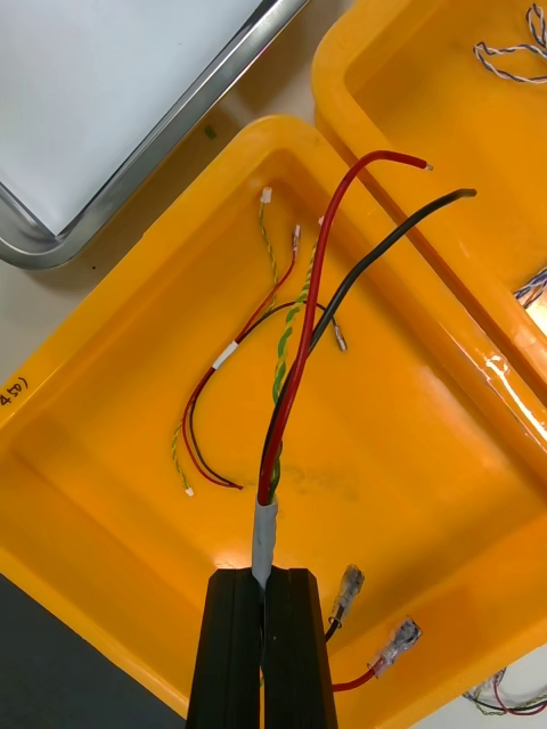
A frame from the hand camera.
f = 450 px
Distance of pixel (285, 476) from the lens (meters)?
Around 0.324 meters.
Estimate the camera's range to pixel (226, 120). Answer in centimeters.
About 26.7 centimeters from the camera.
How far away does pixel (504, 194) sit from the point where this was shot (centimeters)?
Around 27.0 centimeters.
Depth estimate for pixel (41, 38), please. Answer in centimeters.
About 25.2 centimeters.
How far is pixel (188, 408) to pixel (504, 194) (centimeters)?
It comes to 24.2 centimeters.
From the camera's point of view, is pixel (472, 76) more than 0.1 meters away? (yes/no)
Yes.
